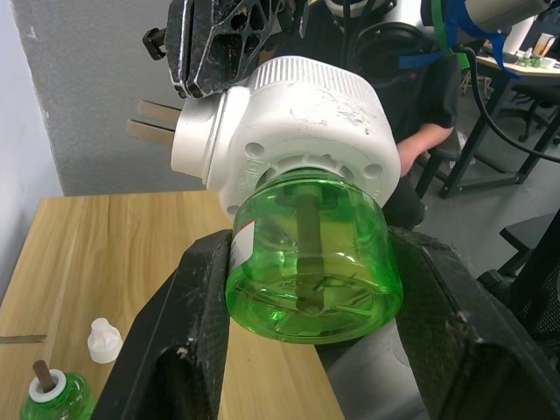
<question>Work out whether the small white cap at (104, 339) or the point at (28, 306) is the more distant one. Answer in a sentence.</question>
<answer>Between the small white cap at (104, 339) and the point at (28, 306), the greater distance from the camera belongs to the point at (28, 306).</answer>
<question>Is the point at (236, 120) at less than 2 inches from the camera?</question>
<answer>No</answer>
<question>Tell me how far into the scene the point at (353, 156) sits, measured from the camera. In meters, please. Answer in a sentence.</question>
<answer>From the viewpoint of this photo, the point at (353, 156) is 0.095 meters away.</answer>
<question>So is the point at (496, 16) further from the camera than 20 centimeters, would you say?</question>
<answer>Yes</answer>
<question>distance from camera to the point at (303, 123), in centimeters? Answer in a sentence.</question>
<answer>Measured from the camera, the point at (303, 123) is 9.0 centimeters away.</answer>
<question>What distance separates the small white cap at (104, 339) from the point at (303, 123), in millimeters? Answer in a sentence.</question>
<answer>The distance from the small white cap at (104, 339) to the point at (303, 123) is 290 millimeters.</answer>
